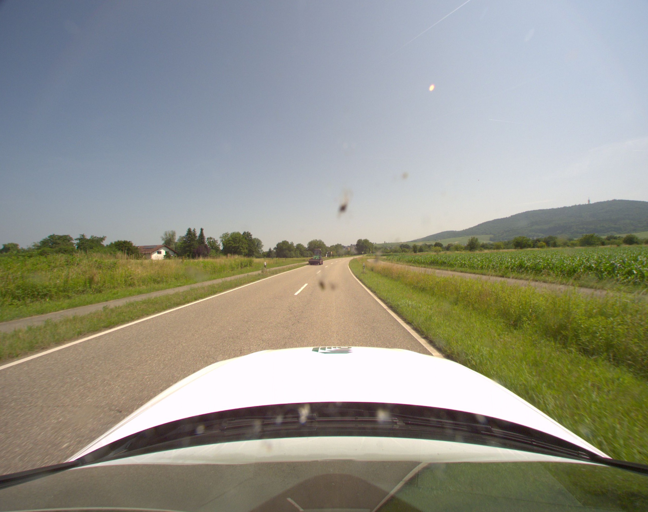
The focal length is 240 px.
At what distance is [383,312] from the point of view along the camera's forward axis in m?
6.73

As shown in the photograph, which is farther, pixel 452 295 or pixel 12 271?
pixel 12 271

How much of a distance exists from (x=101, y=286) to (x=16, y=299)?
284 centimetres

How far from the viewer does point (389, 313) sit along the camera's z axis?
655cm

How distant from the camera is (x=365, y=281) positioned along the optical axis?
543 inches

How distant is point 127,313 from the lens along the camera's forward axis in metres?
6.19

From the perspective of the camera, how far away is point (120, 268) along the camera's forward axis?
12.9 metres

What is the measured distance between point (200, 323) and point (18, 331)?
3461mm

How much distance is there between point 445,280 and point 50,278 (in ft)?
51.0

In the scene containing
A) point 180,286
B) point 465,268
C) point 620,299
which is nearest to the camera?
point 620,299

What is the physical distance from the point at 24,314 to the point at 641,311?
1441 centimetres

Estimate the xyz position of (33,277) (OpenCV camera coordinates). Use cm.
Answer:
(-1122, 87, 922)

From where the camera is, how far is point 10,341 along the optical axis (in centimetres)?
417

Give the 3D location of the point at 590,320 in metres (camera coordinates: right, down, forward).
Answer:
(4.06, 1.01, 3.76)

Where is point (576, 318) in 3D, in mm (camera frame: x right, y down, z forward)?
(4029, 1021, 3936)

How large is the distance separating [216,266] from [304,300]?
1734 centimetres

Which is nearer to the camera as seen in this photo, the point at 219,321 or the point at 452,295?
the point at 219,321

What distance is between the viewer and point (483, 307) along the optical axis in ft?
19.9

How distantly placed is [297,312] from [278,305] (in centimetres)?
113

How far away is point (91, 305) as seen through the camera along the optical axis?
9125 millimetres

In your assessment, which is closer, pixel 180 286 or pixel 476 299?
pixel 476 299

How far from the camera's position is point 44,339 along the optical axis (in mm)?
4114

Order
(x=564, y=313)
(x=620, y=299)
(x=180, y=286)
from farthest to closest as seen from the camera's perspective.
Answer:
1. (x=180, y=286)
2. (x=564, y=313)
3. (x=620, y=299)
